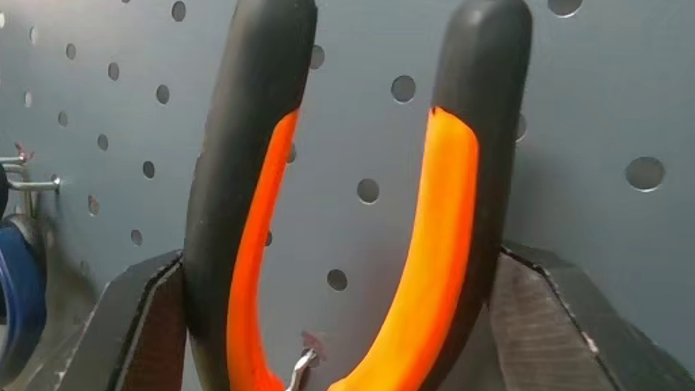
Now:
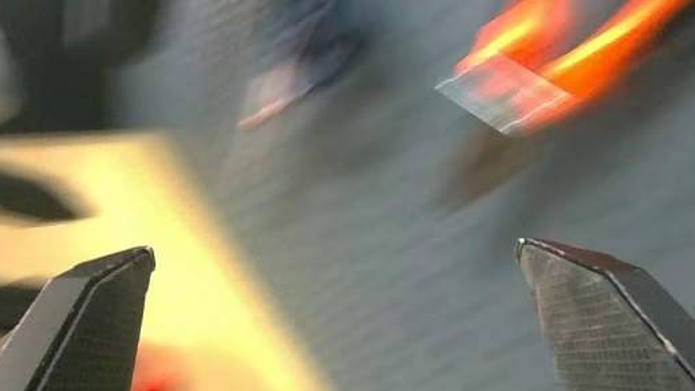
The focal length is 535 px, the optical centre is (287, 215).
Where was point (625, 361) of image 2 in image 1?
on the gripper
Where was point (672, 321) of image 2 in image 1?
on the gripper
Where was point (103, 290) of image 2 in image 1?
on the gripper
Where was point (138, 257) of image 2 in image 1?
on the gripper
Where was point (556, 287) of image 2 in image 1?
on the gripper
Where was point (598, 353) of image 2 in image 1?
on the gripper
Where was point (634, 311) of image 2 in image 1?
on the gripper
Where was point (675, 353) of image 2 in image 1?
on the gripper
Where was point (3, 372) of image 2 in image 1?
on the gripper
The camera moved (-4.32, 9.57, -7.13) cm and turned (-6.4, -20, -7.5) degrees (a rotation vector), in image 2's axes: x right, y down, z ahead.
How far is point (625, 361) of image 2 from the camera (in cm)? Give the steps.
Match in image 1: it moves with the camera, so can't triangulate
Estimated depth ≈ 7.4 cm
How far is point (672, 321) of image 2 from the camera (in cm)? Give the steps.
Match in image 1: it moves with the camera, so can't triangulate
Estimated depth ≈ 7.0 cm
